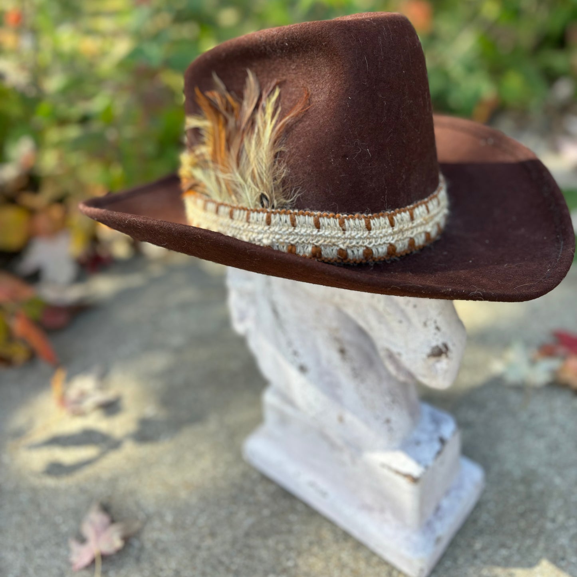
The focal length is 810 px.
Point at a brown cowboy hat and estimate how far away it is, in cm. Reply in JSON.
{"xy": [357, 175], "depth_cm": 57.2}
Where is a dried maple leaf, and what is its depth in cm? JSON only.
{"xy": [98, 538], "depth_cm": 74.2}
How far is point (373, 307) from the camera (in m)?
0.640
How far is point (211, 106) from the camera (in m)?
0.627
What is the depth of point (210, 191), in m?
0.626
